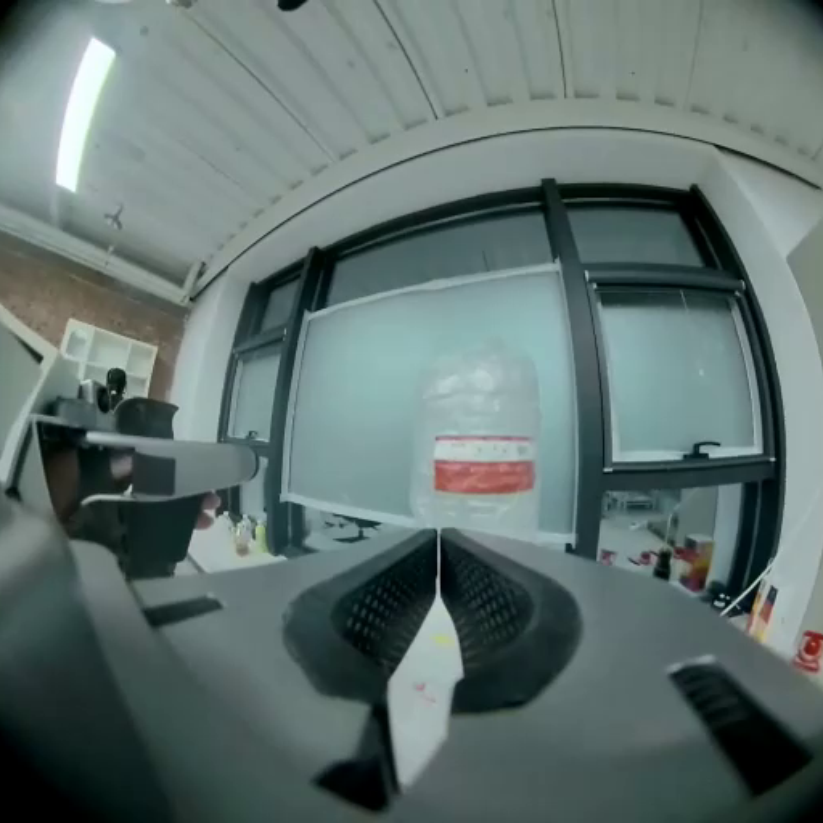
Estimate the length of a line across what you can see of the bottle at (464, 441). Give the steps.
Real size: about 22.1 cm
Endpoints: (416, 441), (536, 443)
Size in the image = sqrt((536 - 416)^2 + (443 - 441)^2) = 120 px
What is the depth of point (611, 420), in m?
0.764
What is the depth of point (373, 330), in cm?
126.4
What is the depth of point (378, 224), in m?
1.365
